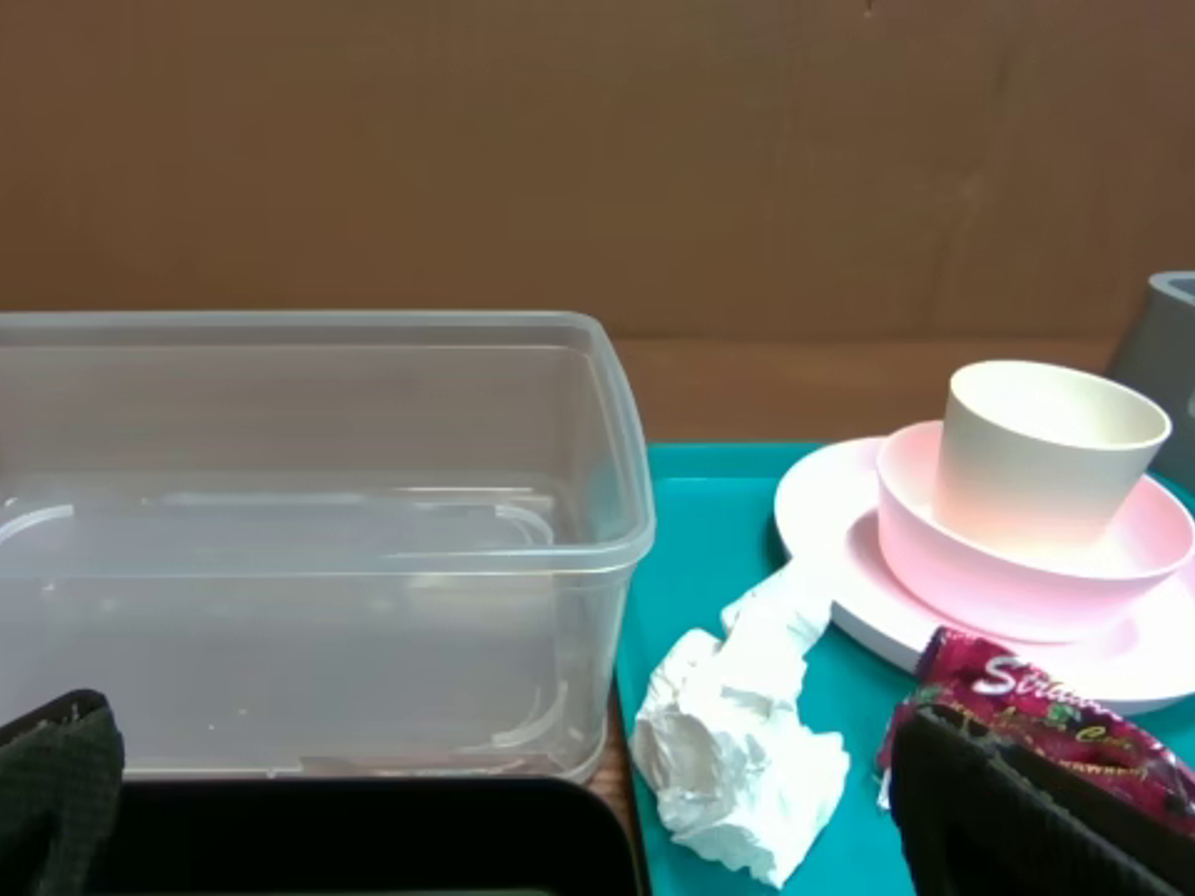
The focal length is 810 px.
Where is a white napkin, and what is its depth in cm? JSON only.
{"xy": [743, 772], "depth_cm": 22.0}
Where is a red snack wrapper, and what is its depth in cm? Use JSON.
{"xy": [982, 683], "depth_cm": 25.2}
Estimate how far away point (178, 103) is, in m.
0.530
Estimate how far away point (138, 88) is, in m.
0.525
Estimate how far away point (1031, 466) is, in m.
0.303
